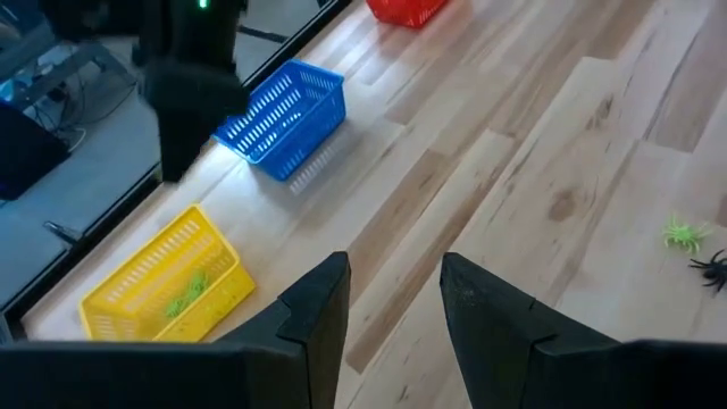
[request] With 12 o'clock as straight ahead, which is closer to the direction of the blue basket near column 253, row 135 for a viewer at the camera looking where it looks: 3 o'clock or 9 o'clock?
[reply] 9 o'clock
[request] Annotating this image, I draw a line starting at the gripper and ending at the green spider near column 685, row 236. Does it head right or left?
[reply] right
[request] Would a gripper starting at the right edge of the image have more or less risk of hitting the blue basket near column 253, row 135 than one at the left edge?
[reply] less
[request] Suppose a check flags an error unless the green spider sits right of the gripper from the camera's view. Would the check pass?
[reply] yes
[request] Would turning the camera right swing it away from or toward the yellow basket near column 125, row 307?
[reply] away from
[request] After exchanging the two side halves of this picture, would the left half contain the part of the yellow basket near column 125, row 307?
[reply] no
